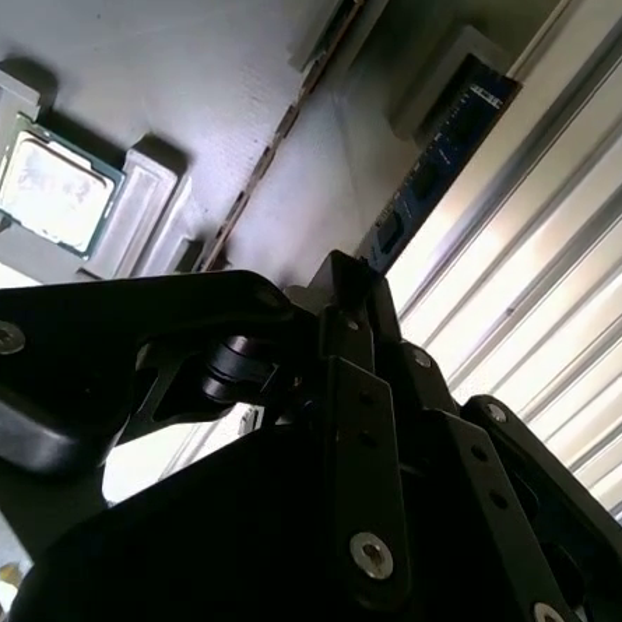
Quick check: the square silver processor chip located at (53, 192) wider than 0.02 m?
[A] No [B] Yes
B
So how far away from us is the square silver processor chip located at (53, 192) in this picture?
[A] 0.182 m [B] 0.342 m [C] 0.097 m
A
